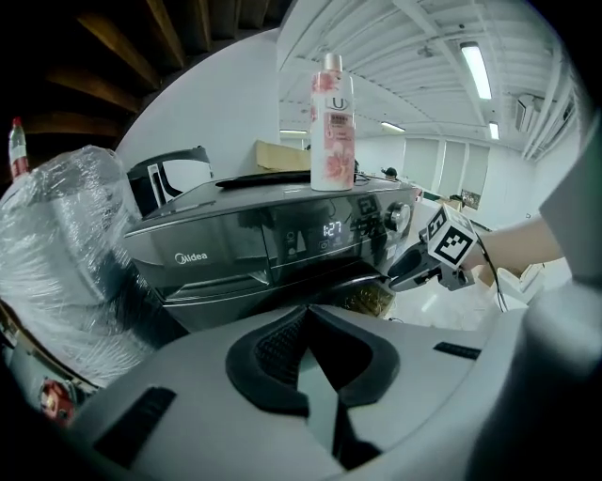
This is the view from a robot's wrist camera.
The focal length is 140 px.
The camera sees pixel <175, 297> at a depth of 17.6 cm.
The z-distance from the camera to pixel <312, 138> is 18.2 cm.
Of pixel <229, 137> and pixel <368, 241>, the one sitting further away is pixel <229, 137>.
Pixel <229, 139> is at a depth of 111.7 cm.
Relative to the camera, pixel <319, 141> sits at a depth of 17.7 cm.
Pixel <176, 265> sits 15.5 cm from the camera.
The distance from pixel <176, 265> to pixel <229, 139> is 147.4 cm.
